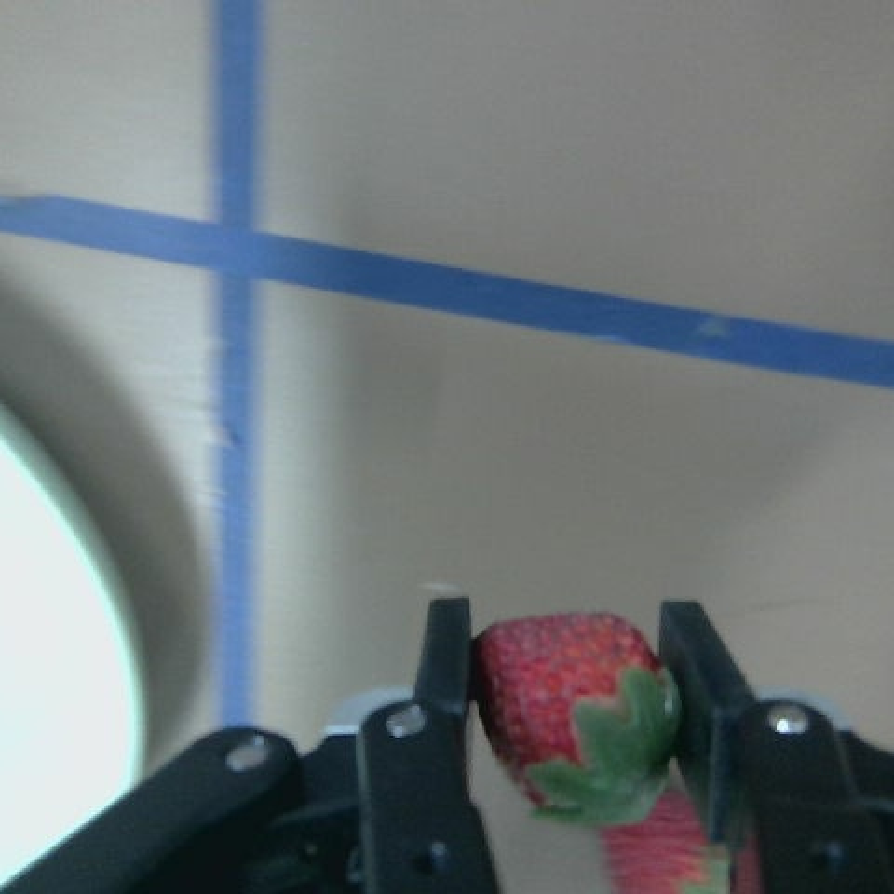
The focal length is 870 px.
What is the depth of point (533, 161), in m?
0.169
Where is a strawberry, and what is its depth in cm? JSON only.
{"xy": [576, 697], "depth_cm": 12.5}
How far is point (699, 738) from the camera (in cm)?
12.4
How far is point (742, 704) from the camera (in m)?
0.117
